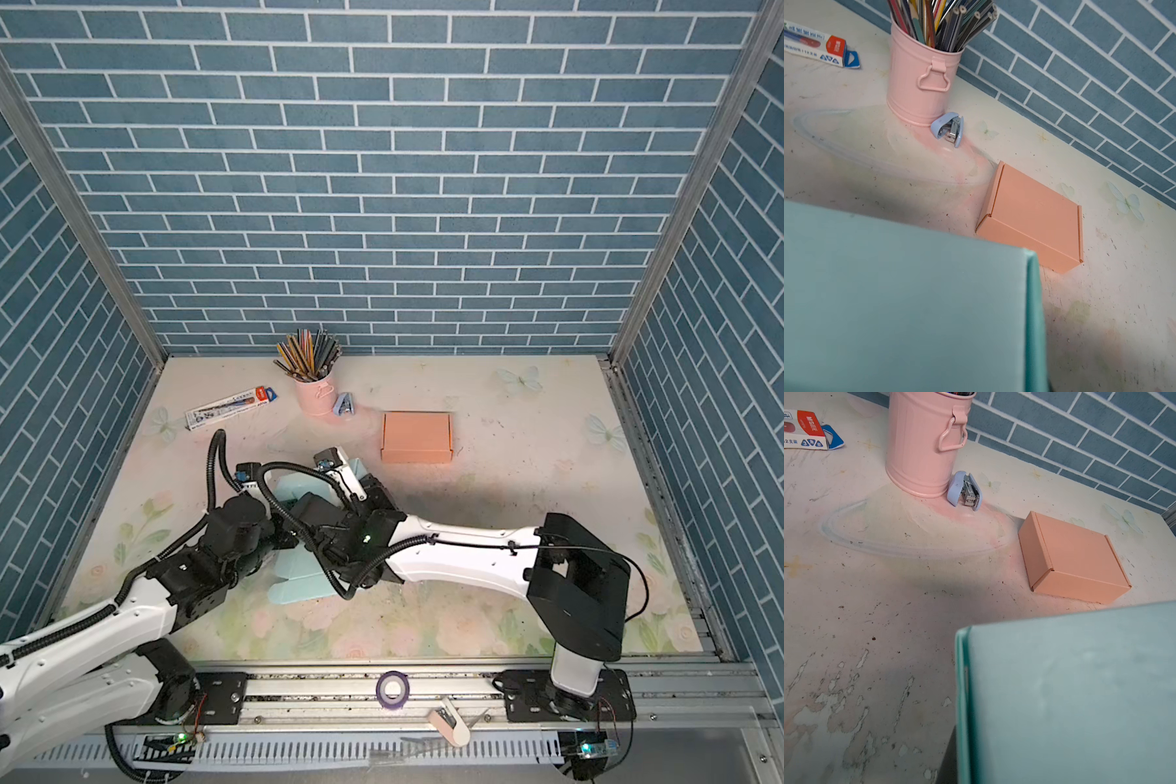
[request] Compute the distance from the fingertips to the orange box at x=1033, y=217. (in inches) Write numbers in words.
[reply] Nine inches
